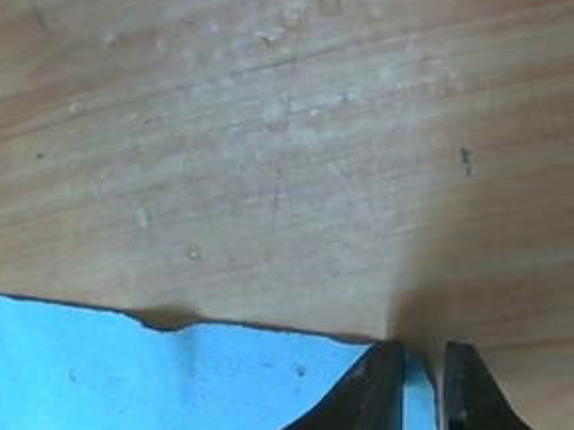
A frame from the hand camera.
Q: How far away does point (127, 239) sit from the point where this was shot, in cm? Tell me briefly.
A: 15.6 cm, roughly.
Q: For point (227, 419) and point (442, 36), which is farther from the camera? Tell me briefly.
A: The more distant is point (227, 419).
Q: i need the depth for point (482, 269)
I need it in cm. Tell me briefly.
A: I'd say 13.8 cm.
Q: Could you tell me how far apart point (127, 239) and point (22, 20) really are, in cm? Tell me briefly.
A: Looks like 3.9 cm.
Q: Let me know the depth of point (283, 231). I need it in cm. Tell me briefly.
A: Depth: 14.6 cm.
Q: Kindly provide the distance between point (283, 231) and point (442, 36). I need it in cm. Tell me briefly.
A: About 4.3 cm, straight-line.
